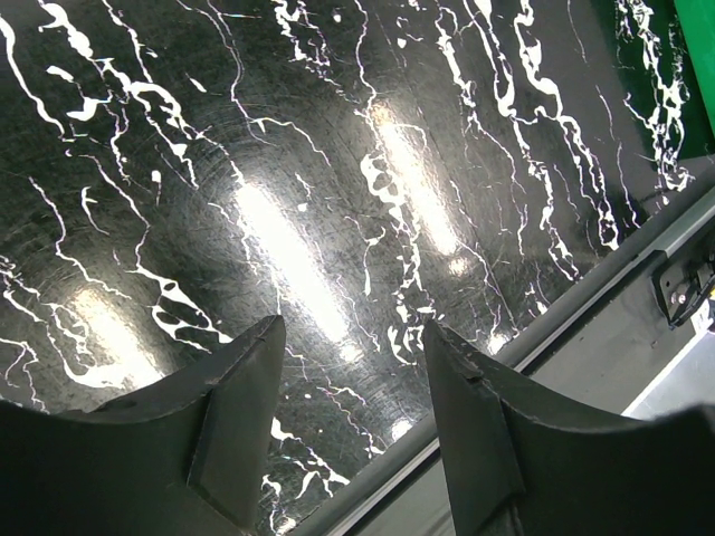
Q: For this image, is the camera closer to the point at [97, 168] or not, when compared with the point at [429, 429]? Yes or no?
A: Yes
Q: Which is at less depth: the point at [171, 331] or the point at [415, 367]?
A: The point at [171, 331] is nearer the lens.
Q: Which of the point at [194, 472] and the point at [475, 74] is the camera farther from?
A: It would be the point at [475, 74].
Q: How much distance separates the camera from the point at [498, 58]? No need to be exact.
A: 338 millimeters, roughly.
